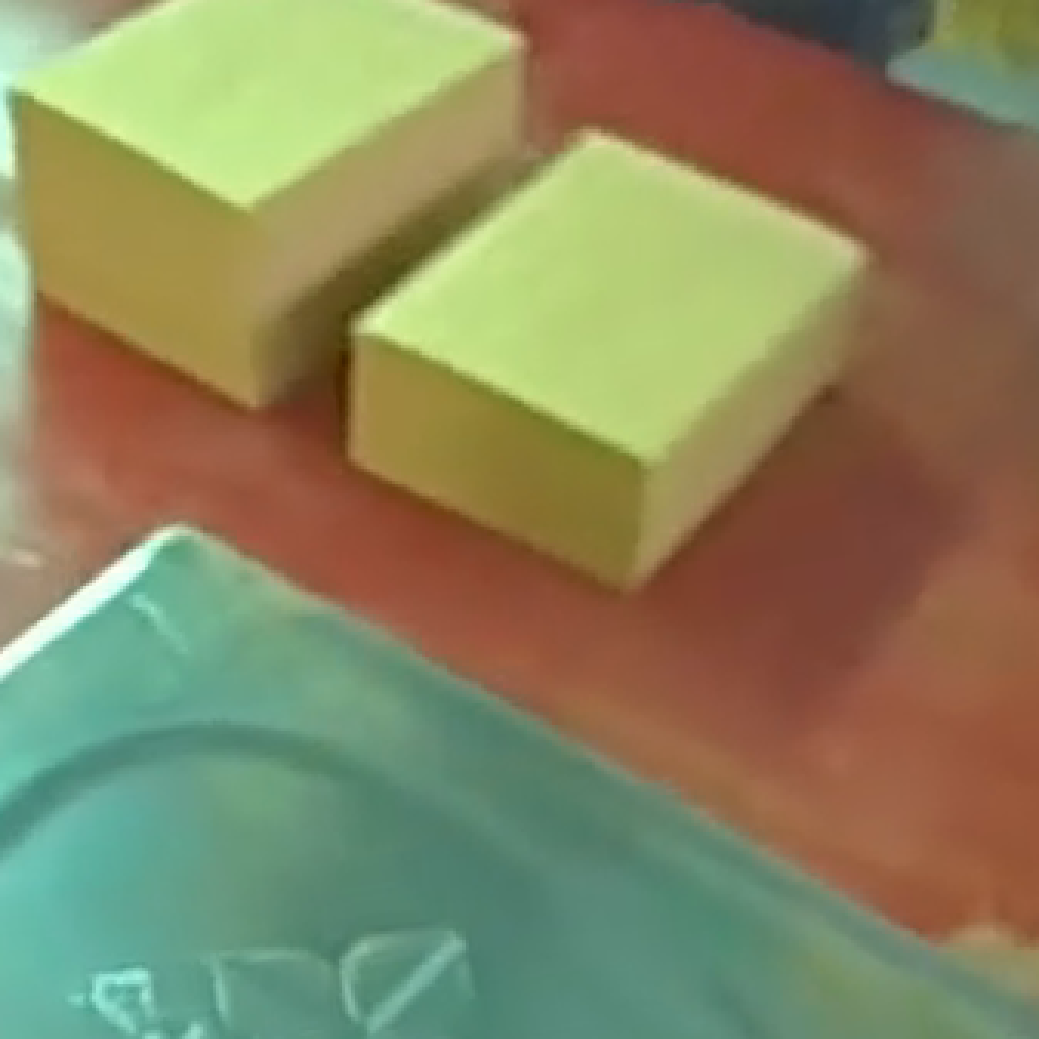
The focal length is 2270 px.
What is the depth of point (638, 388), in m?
0.777
